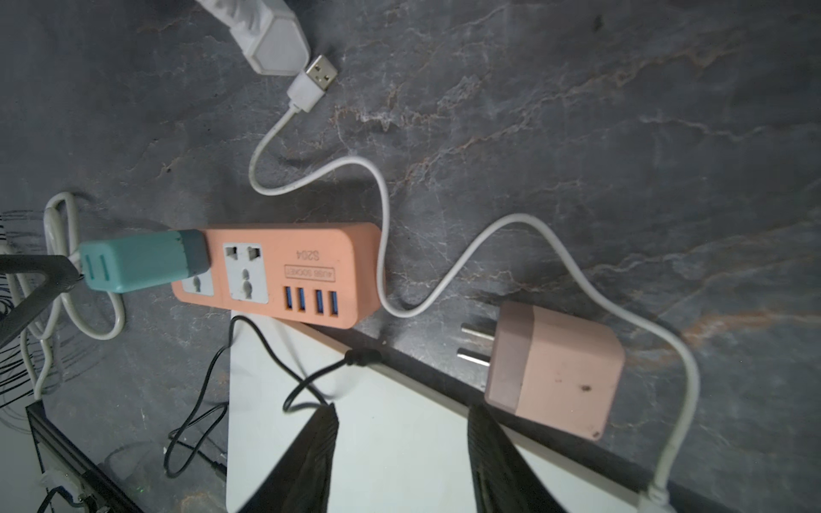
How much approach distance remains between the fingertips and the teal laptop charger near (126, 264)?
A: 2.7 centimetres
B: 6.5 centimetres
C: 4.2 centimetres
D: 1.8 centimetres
B
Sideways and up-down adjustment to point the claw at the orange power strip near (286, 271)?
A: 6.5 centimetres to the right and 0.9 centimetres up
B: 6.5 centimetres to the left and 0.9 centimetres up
B
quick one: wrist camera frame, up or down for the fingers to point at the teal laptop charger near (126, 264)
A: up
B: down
A
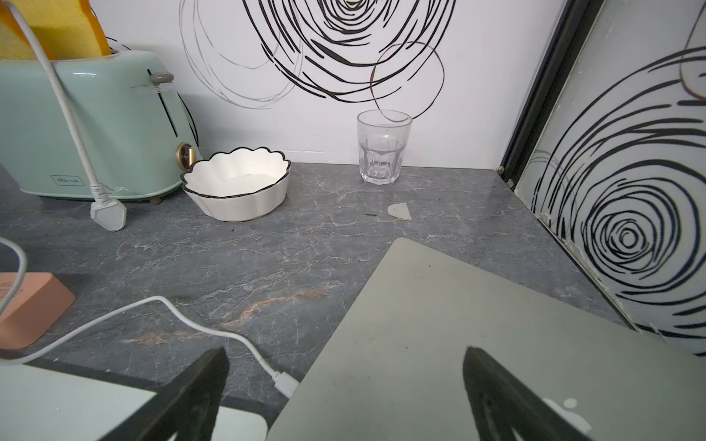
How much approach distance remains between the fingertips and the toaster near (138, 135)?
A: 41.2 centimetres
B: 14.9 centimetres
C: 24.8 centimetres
C
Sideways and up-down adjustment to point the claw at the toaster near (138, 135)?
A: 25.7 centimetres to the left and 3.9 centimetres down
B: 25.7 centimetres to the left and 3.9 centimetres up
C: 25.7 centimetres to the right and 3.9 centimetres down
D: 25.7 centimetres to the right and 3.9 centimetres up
B
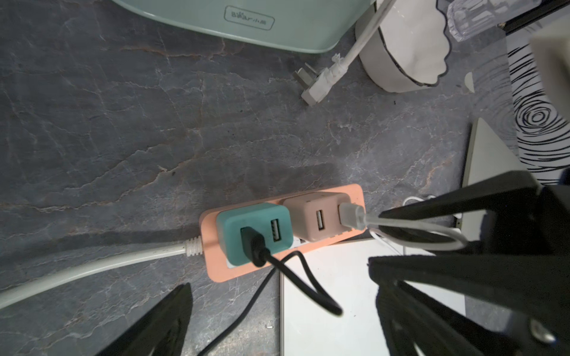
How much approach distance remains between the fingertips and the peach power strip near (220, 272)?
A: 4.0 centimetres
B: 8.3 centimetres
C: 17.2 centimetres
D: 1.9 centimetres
A
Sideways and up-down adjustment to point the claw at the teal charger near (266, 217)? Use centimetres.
1.0 centimetres to the left and 1.8 centimetres up
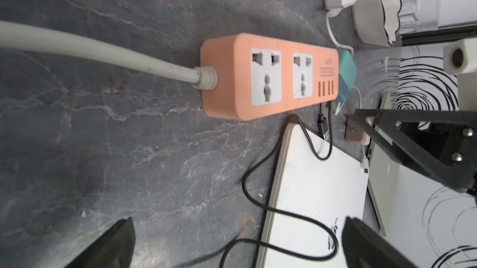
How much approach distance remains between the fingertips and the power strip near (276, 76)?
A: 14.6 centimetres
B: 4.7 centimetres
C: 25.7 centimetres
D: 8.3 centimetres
D
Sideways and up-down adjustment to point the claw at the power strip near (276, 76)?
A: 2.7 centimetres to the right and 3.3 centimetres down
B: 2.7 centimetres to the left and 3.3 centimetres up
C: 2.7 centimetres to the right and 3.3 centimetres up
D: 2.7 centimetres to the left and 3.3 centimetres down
C
